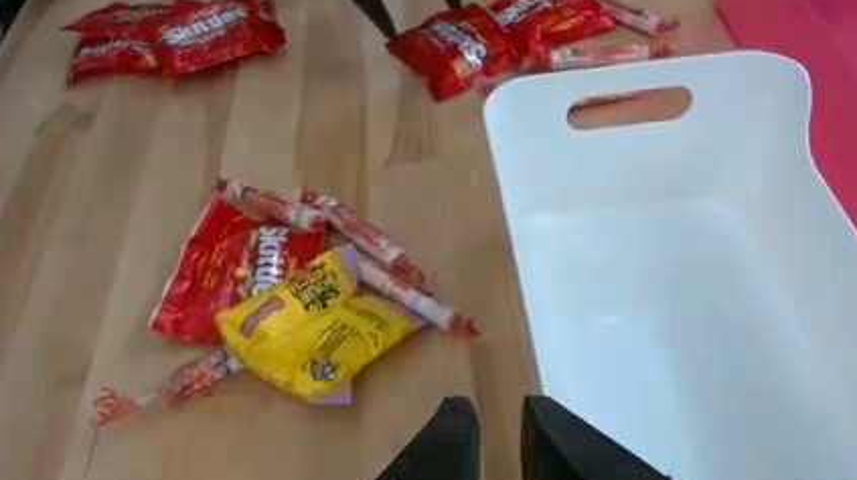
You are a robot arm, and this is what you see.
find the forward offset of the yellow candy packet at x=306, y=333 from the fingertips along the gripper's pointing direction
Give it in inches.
To be level with the yellow candy packet at x=306, y=333, the gripper must still advance 6.5 in.

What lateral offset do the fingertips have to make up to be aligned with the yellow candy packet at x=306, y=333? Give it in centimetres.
The left/right displacement of the yellow candy packet at x=306, y=333 relative to the tool tip is 7.2 cm left.

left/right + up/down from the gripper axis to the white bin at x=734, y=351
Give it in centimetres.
To line the gripper up with the white bin at x=734, y=351 in its own frame, it should move 11.2 cm right and 5.6 cm down.

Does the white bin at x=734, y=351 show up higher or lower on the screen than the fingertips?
The white bin at x=734, y=351 is higher in the frame.

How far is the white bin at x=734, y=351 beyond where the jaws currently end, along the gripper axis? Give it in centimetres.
Along the tool axis, the white bin at x=734, y=351 sits beyond the tool tip by 16.6 cm.

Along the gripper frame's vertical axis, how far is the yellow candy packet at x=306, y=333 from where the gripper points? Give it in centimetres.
The up/down move of the end effector in its own frame that lines it up with the yellow candy packet at x=306, y=333 is 4.7 cm down.

